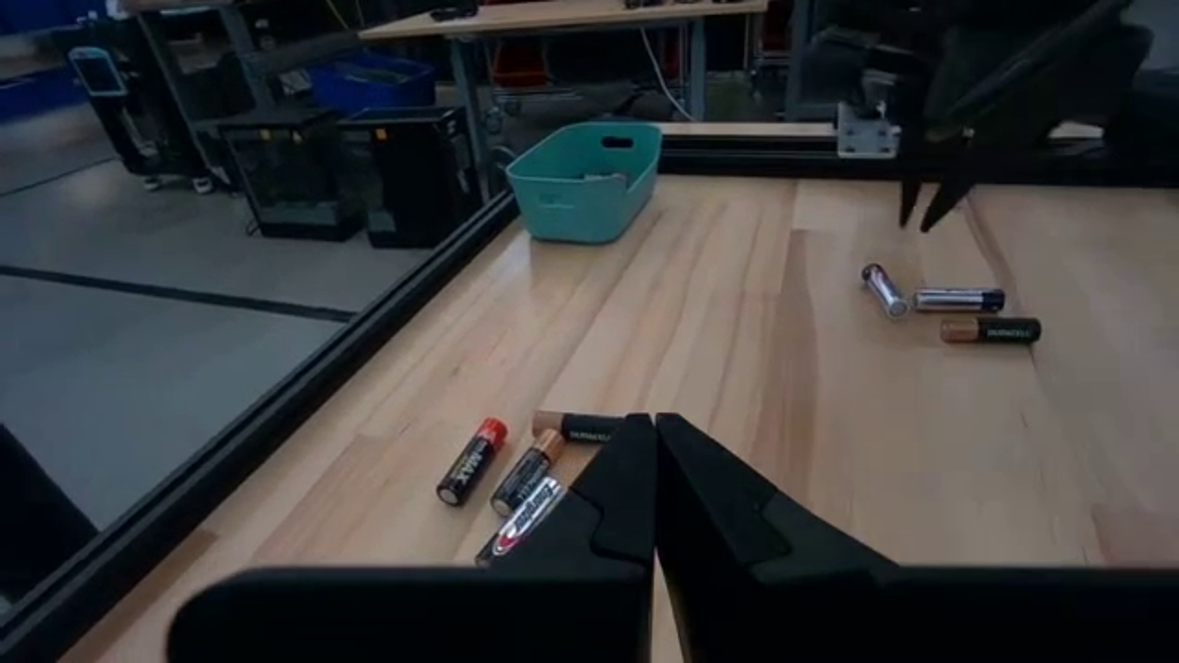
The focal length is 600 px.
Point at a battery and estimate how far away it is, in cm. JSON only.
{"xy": [472, 463], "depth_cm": 28.7}
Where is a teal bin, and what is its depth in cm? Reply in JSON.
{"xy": [595, 194], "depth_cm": 46.7}
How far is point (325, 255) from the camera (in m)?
2.556
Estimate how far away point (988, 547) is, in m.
0.236
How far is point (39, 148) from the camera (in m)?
4.154
